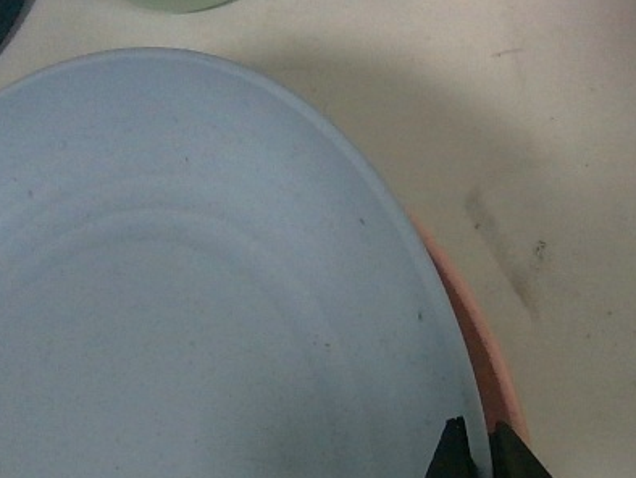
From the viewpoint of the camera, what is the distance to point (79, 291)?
17.1 cm

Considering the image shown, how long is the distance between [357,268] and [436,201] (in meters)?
0.07

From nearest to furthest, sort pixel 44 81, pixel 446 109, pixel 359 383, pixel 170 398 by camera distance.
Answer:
pixel 359 383 < pixel 170 398 < pixel 44 81 < pixel 446 109

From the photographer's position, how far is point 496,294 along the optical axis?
0.573 ft

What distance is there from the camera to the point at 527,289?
0.564 feet

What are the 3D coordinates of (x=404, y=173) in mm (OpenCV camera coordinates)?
(26, -20, 195)

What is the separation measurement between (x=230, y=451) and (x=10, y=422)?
6.5cm

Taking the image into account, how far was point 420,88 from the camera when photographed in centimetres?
20.2

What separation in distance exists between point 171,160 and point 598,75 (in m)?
0.12

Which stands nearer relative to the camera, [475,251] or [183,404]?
[183,404]

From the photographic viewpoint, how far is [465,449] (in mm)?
84

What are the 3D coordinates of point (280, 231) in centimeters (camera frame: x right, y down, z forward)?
(-0.8, -0.1, 14.0)

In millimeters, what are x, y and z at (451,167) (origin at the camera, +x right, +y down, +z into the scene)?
(40, -21, 191)

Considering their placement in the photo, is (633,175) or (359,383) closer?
(359,383)

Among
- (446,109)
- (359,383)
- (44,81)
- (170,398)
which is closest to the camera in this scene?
(359,383)

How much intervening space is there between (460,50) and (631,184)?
68 mm

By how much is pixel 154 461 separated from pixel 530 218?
115mm

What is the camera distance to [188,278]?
15.5cm

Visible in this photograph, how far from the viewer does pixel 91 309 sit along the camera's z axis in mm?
167

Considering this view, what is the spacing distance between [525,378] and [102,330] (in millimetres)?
108

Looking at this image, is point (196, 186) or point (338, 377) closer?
point (338, 377)

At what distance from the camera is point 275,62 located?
224 millimetres

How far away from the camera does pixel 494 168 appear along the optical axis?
185mm
